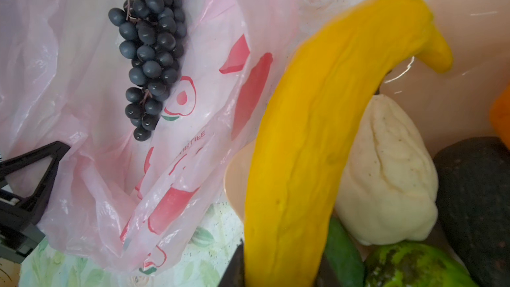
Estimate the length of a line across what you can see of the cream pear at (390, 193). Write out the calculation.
True span ~ 7.1 cm
Opposite edges: (373, 244), (414, 124)
Apparent span = sqrt((414 - 373)**2 + (244 - 124)**2) = 127 px
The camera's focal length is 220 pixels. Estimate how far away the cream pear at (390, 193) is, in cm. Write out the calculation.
Distance = focal length * true span / apparent span = 220 * 7.1 / 127 = 12.3 cm
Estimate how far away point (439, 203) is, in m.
0.129
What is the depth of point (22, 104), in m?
0.214
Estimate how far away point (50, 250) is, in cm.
34.3
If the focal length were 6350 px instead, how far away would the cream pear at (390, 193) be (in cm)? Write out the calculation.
Distance = focal length * true span / apparent span = 6350 * 7.1 / 127 = 355.0 cm
